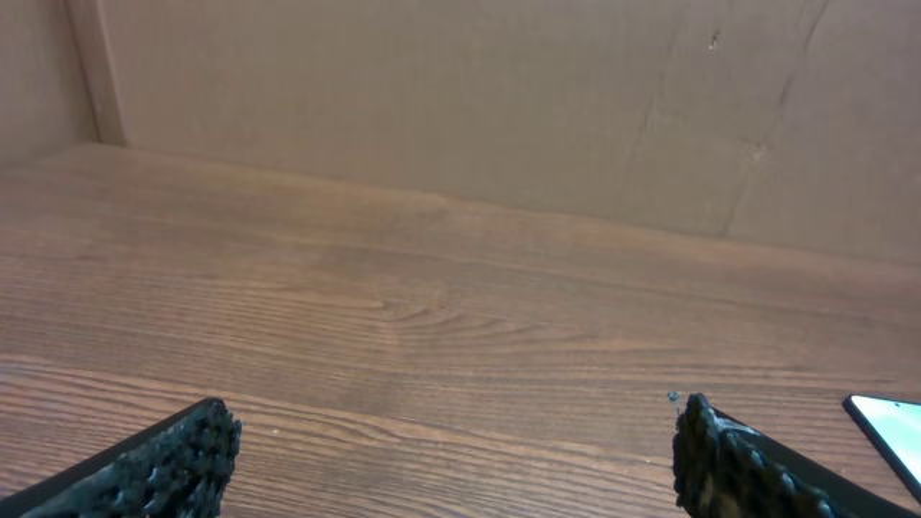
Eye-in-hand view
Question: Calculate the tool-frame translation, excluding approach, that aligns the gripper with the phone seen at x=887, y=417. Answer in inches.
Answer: Right by 12.6in; down by 7.4in

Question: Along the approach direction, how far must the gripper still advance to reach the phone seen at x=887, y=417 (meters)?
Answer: About 0.190m

